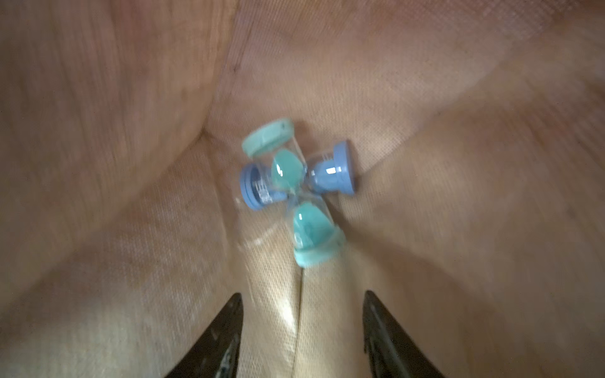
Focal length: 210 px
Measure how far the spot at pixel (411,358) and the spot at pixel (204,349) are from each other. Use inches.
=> 2.4 inches
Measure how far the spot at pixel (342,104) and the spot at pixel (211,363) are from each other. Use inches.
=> 6.6 inches
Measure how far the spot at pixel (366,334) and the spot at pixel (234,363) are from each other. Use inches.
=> 2.3 inches
